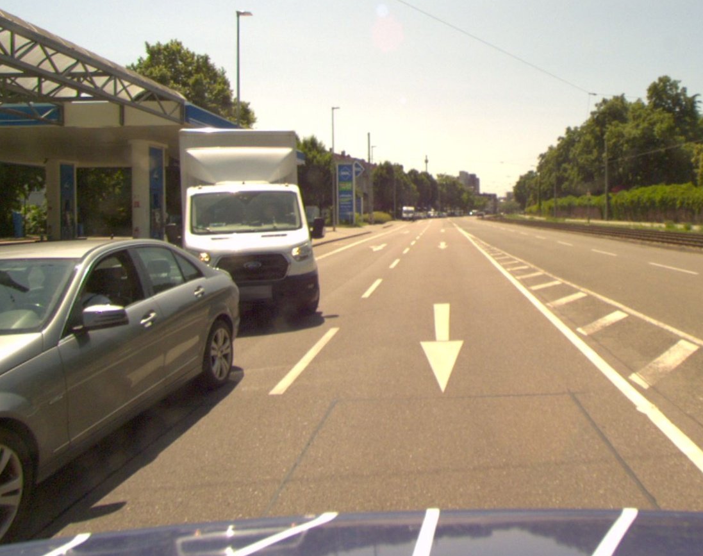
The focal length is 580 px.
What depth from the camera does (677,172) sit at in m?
61.1

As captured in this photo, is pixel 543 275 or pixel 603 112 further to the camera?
pixel 603 112

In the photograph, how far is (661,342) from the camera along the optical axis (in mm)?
6760

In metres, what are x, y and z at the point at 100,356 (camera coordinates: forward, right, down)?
(3.82, -1.46, 0.45)

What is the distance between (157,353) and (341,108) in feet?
149

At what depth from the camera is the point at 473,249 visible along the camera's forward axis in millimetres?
23780

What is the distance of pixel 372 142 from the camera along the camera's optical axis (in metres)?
68.6

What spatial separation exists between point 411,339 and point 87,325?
4386 millimetres

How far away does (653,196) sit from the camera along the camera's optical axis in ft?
167

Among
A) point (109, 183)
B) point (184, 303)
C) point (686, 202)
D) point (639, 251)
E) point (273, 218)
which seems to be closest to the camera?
point (184, 303)

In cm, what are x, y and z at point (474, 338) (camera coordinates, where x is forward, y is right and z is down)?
(759, 166, 79)

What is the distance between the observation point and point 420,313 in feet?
31.7

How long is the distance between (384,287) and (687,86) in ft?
230

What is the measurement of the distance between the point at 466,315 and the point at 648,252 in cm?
1436

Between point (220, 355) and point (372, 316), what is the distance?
168 inches

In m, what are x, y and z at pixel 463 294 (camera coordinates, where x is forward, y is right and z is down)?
(11.60, 2.32, 0.32)

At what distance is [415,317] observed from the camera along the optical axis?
938cm

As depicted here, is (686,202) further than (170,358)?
Yes

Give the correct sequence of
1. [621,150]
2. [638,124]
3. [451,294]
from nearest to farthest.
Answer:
1. [451,294]
2. [638,124]
3. [621,150]

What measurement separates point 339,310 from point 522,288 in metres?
4.01

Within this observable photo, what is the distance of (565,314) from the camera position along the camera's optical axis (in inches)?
350

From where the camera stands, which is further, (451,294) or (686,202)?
(686,202)

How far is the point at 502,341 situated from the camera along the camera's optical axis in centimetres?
737
